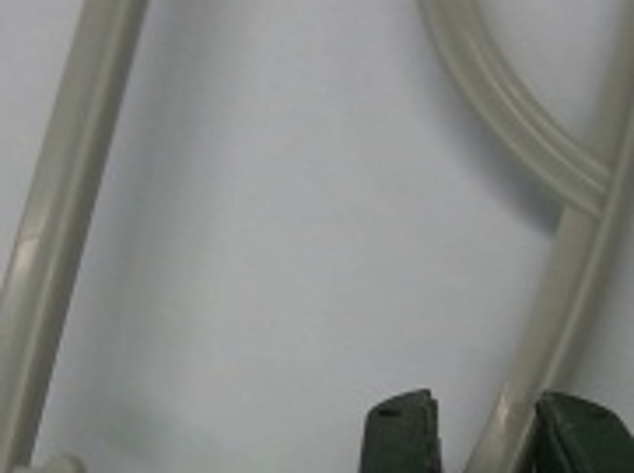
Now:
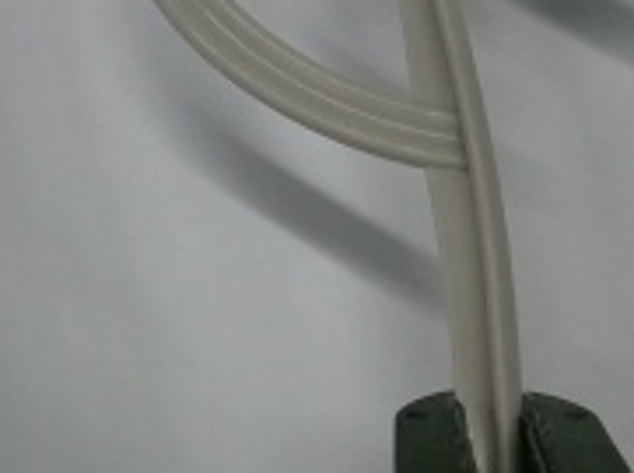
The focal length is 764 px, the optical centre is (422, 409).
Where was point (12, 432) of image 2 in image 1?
out of view
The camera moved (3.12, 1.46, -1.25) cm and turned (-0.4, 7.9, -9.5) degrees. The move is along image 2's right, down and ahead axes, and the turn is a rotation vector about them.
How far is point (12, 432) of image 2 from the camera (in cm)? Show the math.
In image 1: out of view, so can't triangulate
Estimated depth ≈ 12.8 cm
